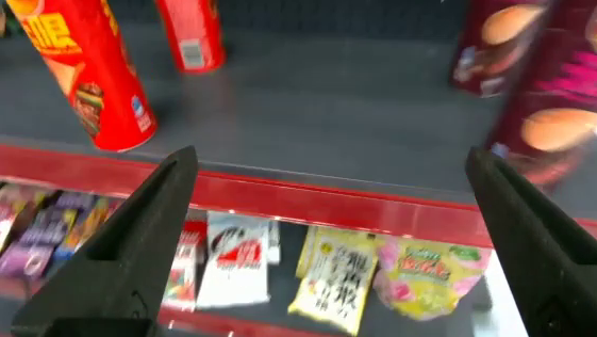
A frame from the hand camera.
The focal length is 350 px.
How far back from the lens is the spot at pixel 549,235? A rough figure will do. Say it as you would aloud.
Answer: Eighty-six millimetres
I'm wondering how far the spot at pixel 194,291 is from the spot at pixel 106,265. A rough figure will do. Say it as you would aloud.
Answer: Six hundred fifty-nine millimetres
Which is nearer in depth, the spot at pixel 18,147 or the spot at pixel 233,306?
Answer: The spot at pixel 18,147
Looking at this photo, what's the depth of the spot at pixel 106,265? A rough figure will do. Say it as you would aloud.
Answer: Seventy-seven millimetres
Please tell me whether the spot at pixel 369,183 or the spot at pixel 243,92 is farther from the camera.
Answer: The spot at pixel 243,92
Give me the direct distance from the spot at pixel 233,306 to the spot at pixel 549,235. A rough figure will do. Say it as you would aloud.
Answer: Six hundred fifty-eight millimetres
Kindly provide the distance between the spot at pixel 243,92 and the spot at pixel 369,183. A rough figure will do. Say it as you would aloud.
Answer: Two hundred three millimetres
